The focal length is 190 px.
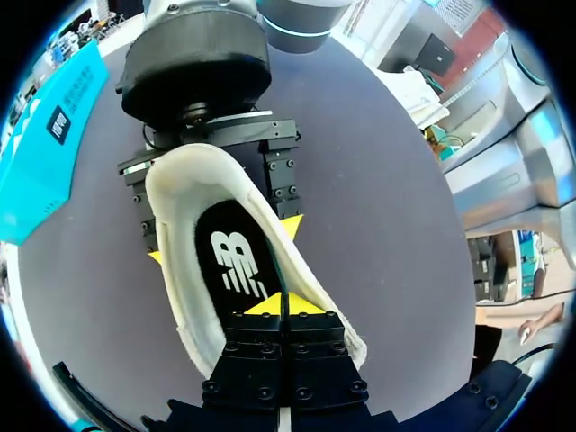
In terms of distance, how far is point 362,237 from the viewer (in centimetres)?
20.5

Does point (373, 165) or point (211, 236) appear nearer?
point (211, 236)

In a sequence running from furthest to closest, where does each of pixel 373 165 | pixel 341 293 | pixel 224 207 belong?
1. pixel 373 165
2. pixel 341 293
3. pixel 224 207

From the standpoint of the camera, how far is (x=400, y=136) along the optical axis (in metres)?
0.273

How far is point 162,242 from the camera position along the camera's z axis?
86mm

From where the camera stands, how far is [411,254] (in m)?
0.215

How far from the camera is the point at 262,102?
228 mm

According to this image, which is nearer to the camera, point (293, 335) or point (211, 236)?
point (293, 335)

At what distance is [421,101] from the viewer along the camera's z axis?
836 mm

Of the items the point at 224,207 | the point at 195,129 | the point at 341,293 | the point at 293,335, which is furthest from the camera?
the point at 341,293

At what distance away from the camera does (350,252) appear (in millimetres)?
197

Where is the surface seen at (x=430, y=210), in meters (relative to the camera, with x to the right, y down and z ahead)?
(0.235, -0.017, 0.245)

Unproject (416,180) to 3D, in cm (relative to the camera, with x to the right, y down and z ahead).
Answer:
(21.1, -6.5, 25.2)

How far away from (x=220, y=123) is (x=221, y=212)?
2.44 inches

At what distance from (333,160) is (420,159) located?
19.6 cm

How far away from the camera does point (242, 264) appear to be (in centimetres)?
13.5

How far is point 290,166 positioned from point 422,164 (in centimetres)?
28.4

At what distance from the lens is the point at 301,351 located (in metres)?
0.065

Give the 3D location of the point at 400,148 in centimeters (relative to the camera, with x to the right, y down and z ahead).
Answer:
(19.3, -12.1, 26.3)

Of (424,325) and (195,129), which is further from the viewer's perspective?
(424,325)

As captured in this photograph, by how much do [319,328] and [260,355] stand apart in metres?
0.028

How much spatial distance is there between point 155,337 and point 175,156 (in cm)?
18.3

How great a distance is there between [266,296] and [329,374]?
85 mm
